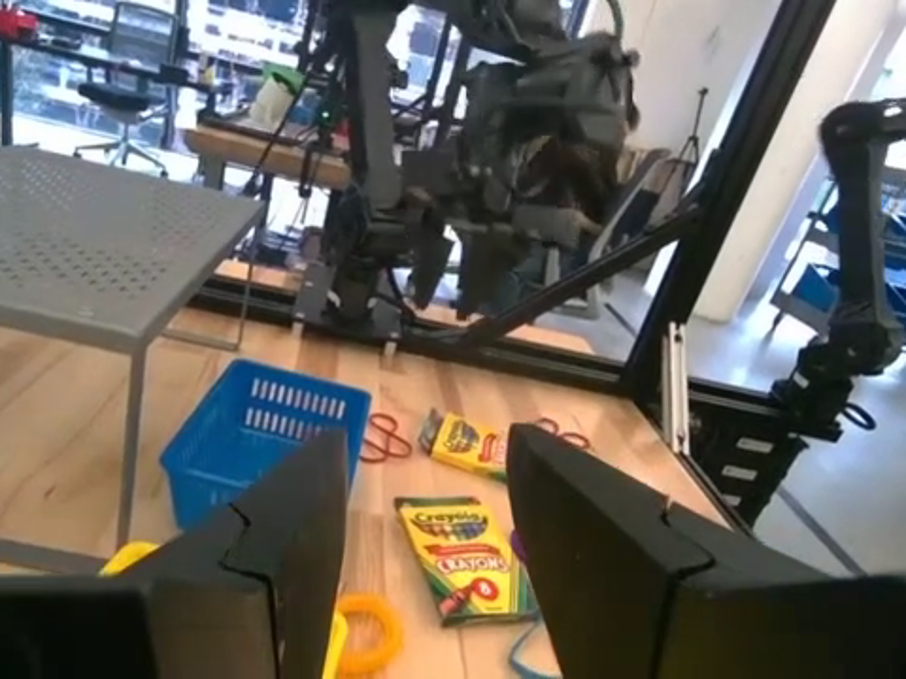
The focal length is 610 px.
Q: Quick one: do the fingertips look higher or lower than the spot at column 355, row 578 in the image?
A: Higher
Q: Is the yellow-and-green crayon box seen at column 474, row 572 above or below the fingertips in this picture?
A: Below
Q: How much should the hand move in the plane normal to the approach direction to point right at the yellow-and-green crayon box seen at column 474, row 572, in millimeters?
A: Right: 51 mm / down: 221 mm
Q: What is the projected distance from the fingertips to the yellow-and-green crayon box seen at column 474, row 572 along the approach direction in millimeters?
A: 229 mm
